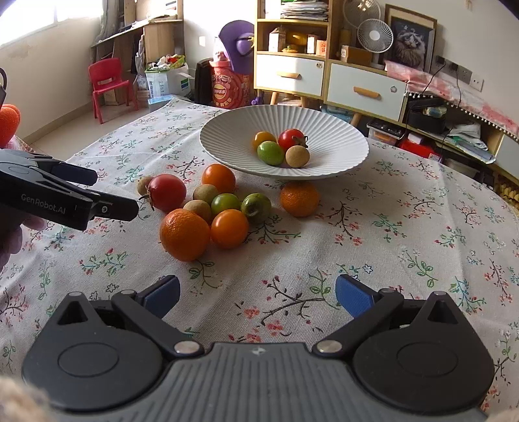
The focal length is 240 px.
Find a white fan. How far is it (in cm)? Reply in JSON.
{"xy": [375, 37], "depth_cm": 78.6}
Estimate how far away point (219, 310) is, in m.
0.16
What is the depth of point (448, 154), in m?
0.84
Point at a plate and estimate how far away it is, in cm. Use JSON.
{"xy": [337, 147], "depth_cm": 29.0}
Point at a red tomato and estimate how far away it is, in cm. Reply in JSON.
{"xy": [166, 189], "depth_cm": 22.1}
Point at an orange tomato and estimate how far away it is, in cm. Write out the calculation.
Position in the image: (229, 227)
Edge pixels: (216, 244), (242, 213)
Apparent span = √((242 − 216)² + (244 − 213)²) = 40 px
Real span ≈ 3.2 cm
Distance = focal length × real span ÷ apparent span = 240 × 3.2 ÷ 40 = 19.2 cm
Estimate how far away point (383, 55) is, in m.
0.87
